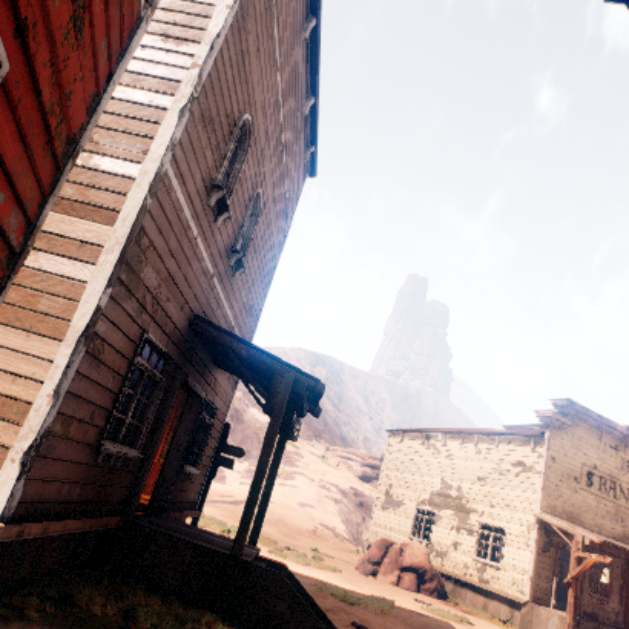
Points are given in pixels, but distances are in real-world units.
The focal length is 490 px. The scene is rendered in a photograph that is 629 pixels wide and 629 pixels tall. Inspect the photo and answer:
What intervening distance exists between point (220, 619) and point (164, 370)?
3423 mm

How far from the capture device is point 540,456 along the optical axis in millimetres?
20113

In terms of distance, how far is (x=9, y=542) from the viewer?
4.51 metres

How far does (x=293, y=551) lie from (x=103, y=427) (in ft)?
53.0

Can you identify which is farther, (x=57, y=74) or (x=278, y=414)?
(x=278, y=414)

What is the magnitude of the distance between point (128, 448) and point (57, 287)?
8.59 ft

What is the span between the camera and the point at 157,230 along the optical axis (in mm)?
5808

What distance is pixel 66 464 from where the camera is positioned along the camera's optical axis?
198 inches

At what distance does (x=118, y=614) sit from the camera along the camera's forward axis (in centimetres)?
492

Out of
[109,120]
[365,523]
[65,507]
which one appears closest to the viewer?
[65,507]

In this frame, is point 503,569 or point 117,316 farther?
point 503,569

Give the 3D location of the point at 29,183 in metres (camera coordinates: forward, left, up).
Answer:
(2.79, 1.67, 0.76)

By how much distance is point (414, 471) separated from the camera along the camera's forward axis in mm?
25649

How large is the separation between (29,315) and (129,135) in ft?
7.61

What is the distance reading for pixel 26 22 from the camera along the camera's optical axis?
2.12 meters

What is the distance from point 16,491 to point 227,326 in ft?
20.5

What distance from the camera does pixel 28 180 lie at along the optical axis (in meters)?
2.75

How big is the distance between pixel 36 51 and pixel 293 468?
4313 centimetres

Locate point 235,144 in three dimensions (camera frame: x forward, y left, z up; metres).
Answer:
(7.99, 1.31, 2.75)

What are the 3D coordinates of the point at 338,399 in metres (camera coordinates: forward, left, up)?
(73.67, -3.35, -12.85)

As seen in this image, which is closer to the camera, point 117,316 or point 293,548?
point 117,316

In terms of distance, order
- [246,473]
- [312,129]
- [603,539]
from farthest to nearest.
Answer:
[246,473], [603,539], [312,129]

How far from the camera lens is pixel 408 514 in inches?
975
